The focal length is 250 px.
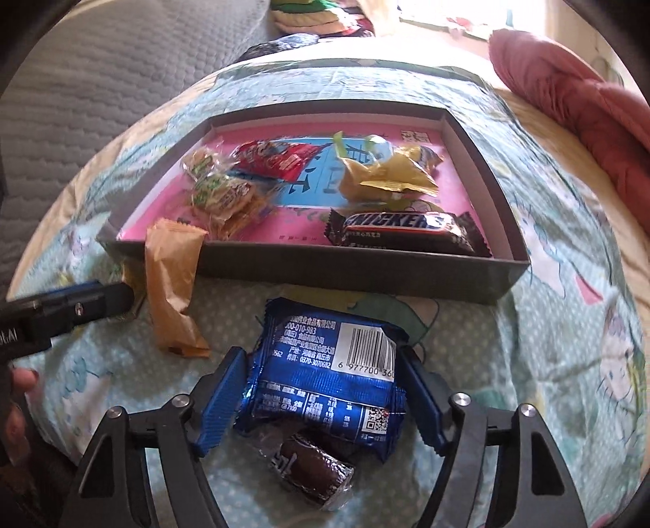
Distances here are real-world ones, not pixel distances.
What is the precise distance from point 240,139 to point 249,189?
0.161 meters

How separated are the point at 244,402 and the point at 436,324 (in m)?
0.100

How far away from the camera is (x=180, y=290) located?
4.28 inches

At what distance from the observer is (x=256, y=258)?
12.3 cm

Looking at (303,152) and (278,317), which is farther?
(303,152)

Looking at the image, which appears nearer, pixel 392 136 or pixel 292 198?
pixel 292 198

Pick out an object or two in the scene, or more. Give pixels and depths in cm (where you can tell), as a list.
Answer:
- small brown wrapped candy (313, 467): 7.4 cm
- grey quilted headboard (60, 101)
- blue packet (325, 373): 9.4 cm

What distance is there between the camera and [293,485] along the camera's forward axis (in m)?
0.072

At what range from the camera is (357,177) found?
138 millimetres

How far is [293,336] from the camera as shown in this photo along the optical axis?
105 millimetres

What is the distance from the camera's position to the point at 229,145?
0.248 metres

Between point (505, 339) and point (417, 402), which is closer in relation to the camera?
point (417, 402)

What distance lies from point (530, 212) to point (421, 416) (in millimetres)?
213

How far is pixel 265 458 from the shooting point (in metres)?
0.090

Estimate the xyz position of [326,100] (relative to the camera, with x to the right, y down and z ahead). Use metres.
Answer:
(0.005, -0.213, 0.231)

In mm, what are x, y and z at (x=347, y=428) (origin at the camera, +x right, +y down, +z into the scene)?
(9, 53, 81)

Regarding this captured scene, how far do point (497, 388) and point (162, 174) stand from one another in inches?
13.05

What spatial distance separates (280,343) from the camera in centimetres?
10.3
